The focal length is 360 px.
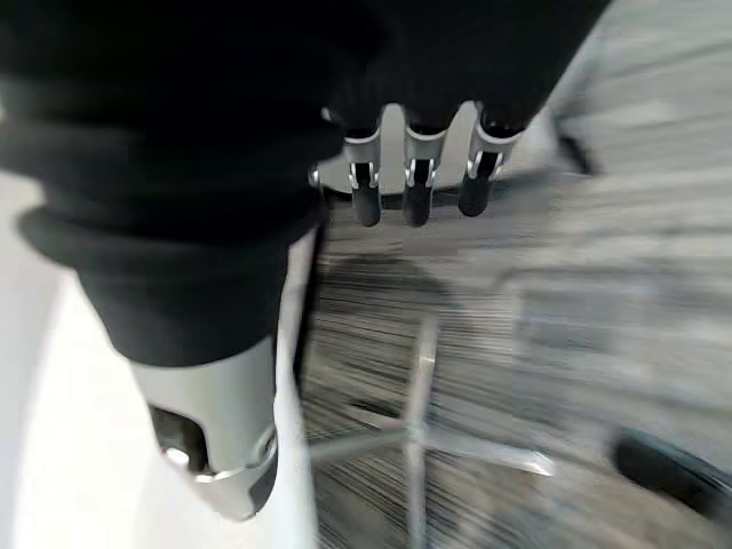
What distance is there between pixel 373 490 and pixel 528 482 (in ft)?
1.010

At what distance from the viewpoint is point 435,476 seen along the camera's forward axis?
647mm

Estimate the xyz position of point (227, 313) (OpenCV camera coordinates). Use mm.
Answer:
(-23, 4, 68)

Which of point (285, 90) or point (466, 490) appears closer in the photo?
point (285, 90)

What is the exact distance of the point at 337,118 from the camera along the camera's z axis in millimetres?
70

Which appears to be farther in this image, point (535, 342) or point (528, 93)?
point (535, 342)

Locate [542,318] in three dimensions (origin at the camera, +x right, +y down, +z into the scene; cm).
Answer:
(31.2, 4.2, 58.4)

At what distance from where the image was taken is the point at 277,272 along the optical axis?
0.072 meters

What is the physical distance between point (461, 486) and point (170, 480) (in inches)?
21.87

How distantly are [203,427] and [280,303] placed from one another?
1.22 inches

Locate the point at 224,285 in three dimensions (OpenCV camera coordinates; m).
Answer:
(-0.023, -0.001, 0.064)

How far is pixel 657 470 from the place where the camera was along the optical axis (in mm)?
457

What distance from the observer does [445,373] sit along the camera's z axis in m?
0.668

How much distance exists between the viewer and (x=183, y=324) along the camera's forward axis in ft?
0.215

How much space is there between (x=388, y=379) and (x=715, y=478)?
0.487 metres

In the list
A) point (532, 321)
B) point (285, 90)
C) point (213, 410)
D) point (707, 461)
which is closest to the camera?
point (285, 90)

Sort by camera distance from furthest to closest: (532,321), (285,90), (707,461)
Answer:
1. (532,321)
2. (707,461)
3. (285,90)

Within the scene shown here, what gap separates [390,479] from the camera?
0.707 metres

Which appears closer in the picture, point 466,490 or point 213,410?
point 213,410

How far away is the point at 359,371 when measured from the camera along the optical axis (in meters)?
0.797

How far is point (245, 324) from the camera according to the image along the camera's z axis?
7.1cm

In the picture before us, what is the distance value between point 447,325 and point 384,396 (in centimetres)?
20.1

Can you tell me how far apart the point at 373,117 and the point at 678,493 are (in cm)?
61.3
